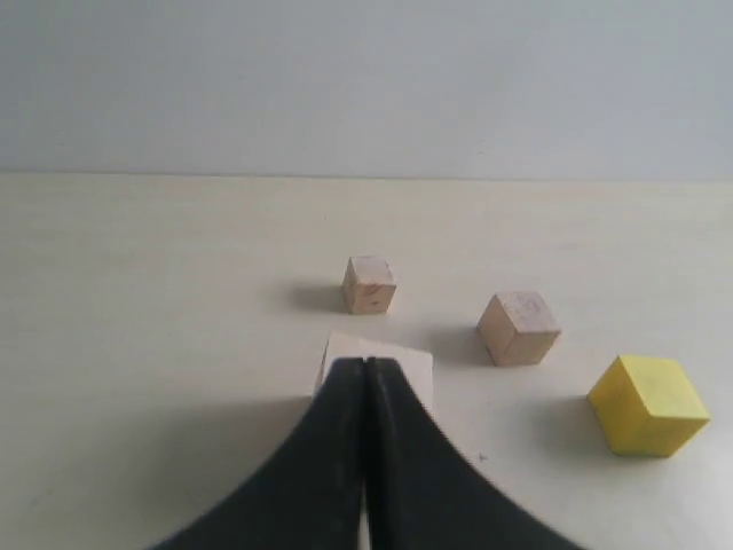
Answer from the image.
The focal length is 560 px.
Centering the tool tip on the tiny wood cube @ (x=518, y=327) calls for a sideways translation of 13.9 centimeters right.
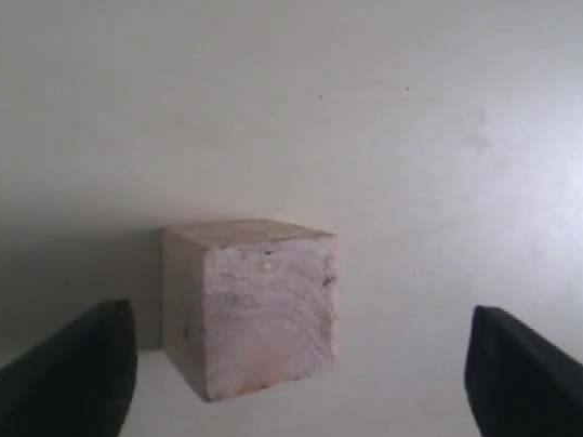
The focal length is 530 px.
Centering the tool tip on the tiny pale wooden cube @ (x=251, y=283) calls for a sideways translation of 1.5 centimeters left.
